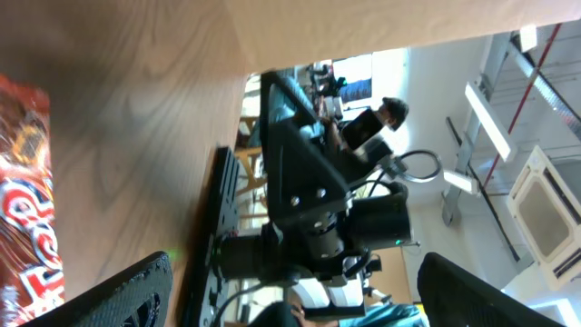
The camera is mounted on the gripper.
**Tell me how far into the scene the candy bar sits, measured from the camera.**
0.187 m

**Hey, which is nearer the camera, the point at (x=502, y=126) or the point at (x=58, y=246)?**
the point at (x=58, y=246)

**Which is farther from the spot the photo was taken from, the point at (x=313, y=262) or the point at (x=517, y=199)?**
the point at (x=517, y=199)

